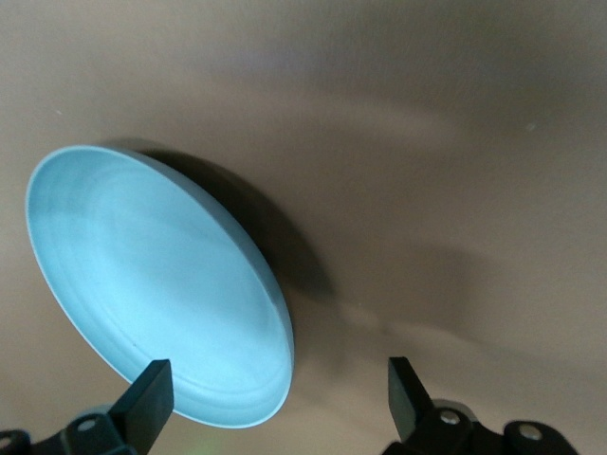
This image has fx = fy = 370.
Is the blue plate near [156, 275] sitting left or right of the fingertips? left
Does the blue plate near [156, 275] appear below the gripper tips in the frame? no
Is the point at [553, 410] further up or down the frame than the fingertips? down
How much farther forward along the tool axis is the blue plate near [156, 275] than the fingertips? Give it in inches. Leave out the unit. 3.3
